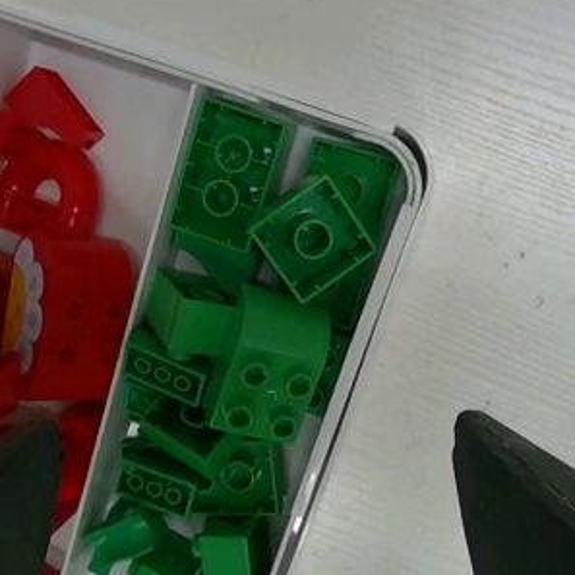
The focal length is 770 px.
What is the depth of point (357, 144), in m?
0.268
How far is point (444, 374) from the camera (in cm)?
30.2
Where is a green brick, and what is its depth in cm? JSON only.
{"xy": [310, 235], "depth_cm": 26.3}
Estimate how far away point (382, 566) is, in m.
0.322
